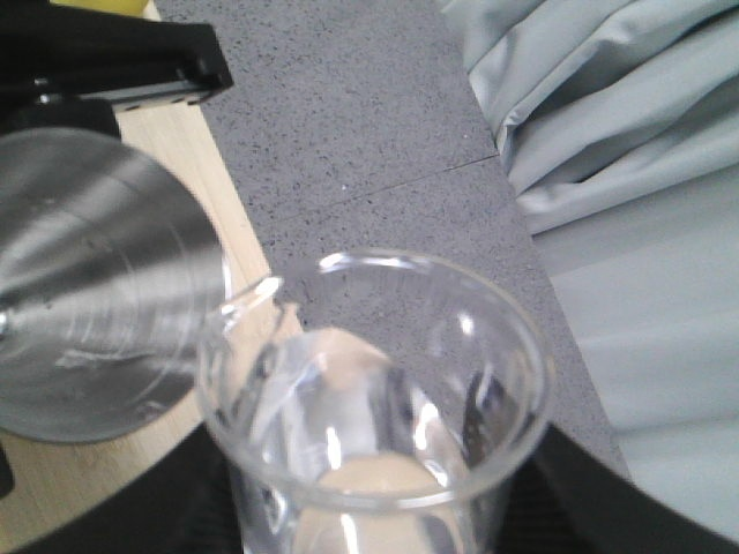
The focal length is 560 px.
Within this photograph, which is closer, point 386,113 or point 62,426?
point 62,426

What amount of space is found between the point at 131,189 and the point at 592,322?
20.91 inches

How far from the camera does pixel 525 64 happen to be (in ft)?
1.675

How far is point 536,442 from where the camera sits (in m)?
0.087

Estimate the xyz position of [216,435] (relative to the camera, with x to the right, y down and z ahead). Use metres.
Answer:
(-0.025, 0.027, 0.089)

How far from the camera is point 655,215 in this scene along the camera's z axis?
51.7cm

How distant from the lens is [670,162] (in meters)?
0.457

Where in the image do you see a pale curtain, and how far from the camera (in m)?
[622,173], 0.483 m

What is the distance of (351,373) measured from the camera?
13.0 centimetres

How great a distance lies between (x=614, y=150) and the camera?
0.497 meters

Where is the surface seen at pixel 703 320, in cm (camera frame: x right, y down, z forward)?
(28.2, 4.7, 48.7)

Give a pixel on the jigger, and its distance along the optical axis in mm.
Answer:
(92, 300), 109 mm

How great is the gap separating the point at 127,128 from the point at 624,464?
535 mm

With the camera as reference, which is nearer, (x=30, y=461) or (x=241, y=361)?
(x=241, y=361)

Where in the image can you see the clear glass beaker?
(371,394)

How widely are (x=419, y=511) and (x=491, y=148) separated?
496 millimetres

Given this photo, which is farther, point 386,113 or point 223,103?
point 386,113

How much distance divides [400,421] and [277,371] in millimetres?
34

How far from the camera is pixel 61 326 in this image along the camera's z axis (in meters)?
0.112

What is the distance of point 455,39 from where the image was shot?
1.796 ft
